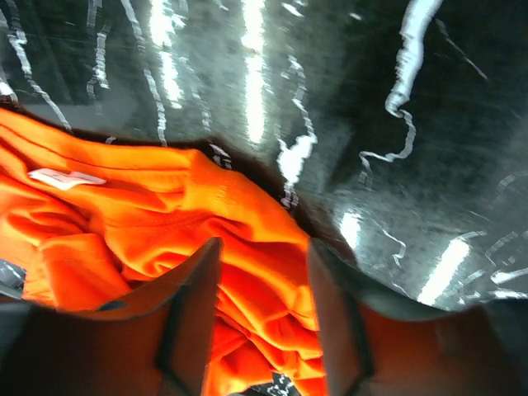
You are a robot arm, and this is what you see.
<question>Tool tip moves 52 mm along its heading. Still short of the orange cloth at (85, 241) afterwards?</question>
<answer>No</answer>
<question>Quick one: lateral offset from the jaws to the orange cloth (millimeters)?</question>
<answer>Left by 118 mm</answer>
